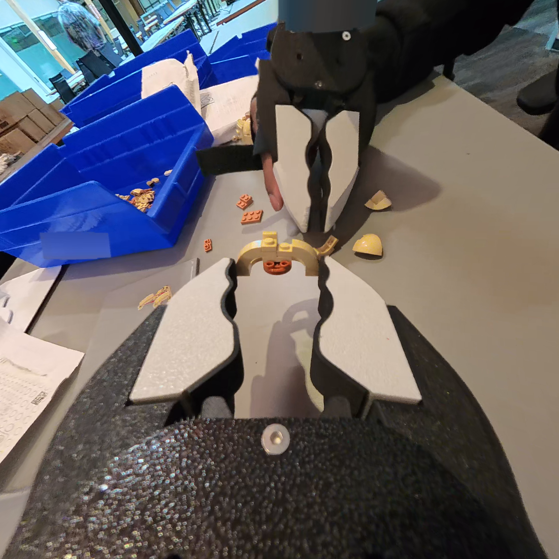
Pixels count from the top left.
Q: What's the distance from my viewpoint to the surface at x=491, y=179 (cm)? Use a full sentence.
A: Along the camera's viewing axis, the surface at x=491, y=179 is 18.7 cm out.
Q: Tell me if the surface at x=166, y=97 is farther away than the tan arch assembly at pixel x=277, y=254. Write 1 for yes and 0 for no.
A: 1
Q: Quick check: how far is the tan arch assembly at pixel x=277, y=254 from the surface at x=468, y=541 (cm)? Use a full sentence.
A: The real-world distance between the tan arch assembly at pixel x=277, y=254 and the surface at x=468, y=541 is approximately 10.9 cm.
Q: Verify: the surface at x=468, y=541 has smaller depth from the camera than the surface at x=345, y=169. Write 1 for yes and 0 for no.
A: 1
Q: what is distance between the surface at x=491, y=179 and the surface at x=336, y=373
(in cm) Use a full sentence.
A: Measured point to point, the surface at x=491, y=179 and the surface at x=336, y=373 are 22.1 cm apart.
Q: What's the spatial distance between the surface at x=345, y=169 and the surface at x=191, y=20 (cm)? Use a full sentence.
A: The Euclidean distance from the surface at x=345, y=169 to the surface at x=191, y=20 measures 656.7 cm.
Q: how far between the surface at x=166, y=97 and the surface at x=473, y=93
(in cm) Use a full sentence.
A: Going straight from the surface at x=166, y=97 to the surface at x=473, y=93 covers 203.4 cm.
